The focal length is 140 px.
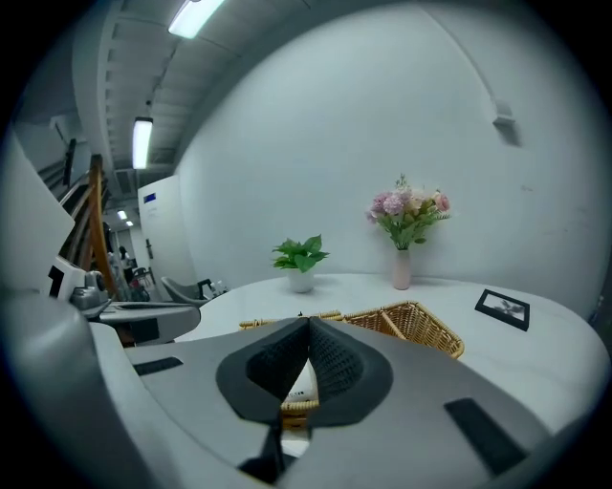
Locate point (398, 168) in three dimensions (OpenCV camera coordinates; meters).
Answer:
(0.315, -0.278, 0.427)

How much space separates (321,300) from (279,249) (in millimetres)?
230

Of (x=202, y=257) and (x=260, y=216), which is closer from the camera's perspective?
(x=260, y=216)

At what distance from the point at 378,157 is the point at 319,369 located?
1.994 ft

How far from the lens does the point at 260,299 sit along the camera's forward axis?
1.604 ft

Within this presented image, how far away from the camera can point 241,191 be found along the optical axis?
0.892 m

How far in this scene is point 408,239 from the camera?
15.30 inches

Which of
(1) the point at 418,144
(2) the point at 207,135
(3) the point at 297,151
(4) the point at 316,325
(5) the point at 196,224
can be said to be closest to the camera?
(4) the point at 316,325

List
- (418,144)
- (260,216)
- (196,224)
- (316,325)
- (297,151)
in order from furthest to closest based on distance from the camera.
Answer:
(196,224) > (260,216) > (297,151) > (418,144) > (316,325)

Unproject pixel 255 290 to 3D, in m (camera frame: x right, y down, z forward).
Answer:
(-0.218, 0.180, 0.560)

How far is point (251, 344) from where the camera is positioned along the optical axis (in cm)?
6.4

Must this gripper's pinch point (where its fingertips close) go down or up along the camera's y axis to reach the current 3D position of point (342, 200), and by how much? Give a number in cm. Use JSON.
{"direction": "up", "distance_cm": 24.3}

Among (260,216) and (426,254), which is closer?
(426,254)

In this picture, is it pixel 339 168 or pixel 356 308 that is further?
pixel 339 168

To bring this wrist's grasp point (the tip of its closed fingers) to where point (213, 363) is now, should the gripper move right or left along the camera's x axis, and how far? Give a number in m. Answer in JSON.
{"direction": "left", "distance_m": 0.033}

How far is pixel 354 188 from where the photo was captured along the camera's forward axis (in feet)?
1.724

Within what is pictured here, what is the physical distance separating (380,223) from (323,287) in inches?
11.65

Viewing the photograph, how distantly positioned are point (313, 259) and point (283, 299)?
0.177 m

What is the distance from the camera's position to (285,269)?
488 mm

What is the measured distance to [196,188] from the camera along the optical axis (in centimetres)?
137.4

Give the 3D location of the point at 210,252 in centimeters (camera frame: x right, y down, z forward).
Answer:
(-107.8, 6.1, 141.0)

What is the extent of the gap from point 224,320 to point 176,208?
8.658ft

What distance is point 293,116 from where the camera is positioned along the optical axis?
0.579m

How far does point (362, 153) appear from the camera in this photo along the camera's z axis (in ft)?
1.558

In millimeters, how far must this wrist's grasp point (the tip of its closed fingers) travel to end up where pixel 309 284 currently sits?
398

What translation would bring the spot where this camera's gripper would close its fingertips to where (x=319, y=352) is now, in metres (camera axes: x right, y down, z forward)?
(0.014, 0.019, -0.021)

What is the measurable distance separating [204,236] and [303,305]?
62.52 inches
